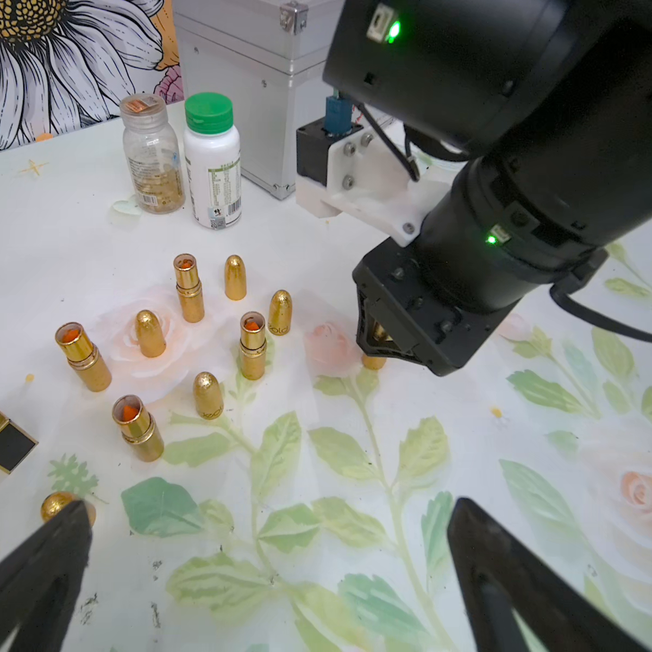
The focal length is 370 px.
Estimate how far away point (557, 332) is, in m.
0.32
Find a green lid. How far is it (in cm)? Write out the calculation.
Position in the image: (207, 107)
Edges: (186, 113), (232, 113)
Size in pixels = 232 − 186 = 46 px
Actual size ≈ 3.8 cm
Distance from the camera = focal length × actual size / size in pixels = 370 × 3.8 / 46 = 30.6 cm
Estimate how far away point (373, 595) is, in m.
0.21
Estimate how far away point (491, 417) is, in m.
0.28
